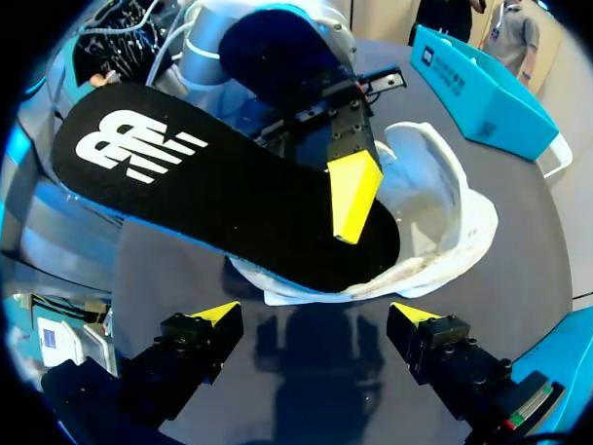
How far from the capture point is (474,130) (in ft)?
0.805

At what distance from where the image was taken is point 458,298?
0.577 feet

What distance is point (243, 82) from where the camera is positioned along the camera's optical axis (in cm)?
11.7

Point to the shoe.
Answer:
[438,206]

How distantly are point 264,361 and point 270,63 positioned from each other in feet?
0.863

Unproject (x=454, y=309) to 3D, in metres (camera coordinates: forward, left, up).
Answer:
(0.172, -0.184, -0.101)

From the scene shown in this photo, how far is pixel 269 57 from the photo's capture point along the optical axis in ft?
0.325

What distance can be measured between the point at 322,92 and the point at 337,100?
0.013m

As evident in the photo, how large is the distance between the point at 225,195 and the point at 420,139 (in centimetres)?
9.3

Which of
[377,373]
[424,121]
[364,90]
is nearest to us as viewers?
[364,90]

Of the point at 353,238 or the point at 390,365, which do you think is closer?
the point at 353,238

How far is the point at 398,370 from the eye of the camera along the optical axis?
0.516 feet

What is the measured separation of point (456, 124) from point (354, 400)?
49.4cm

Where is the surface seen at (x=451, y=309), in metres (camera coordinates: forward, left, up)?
(0.173, -0.179, -0.101)

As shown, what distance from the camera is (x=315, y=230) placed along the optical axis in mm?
95

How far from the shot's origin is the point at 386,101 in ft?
1.046

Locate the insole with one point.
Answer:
(204, 187)

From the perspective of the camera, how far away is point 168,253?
0.244 metres

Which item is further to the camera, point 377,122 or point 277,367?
point 377,122
